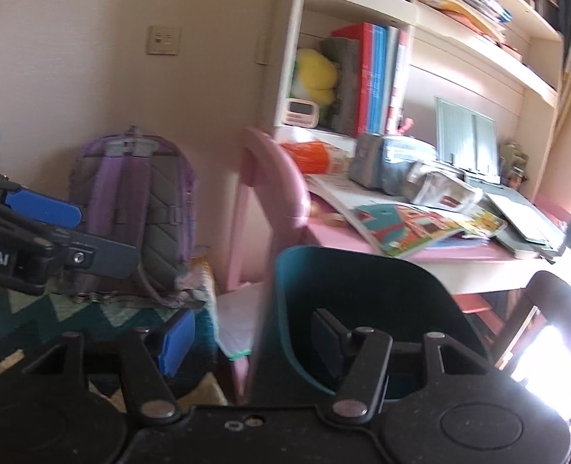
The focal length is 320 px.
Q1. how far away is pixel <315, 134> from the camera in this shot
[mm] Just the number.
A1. 679

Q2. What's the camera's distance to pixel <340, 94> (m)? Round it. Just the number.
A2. 0.71

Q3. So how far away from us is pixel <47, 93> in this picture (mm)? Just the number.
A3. 675

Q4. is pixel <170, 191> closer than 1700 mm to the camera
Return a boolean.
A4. True

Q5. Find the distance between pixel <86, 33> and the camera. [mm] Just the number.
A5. 640

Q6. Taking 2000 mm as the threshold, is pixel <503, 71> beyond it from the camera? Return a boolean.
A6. False

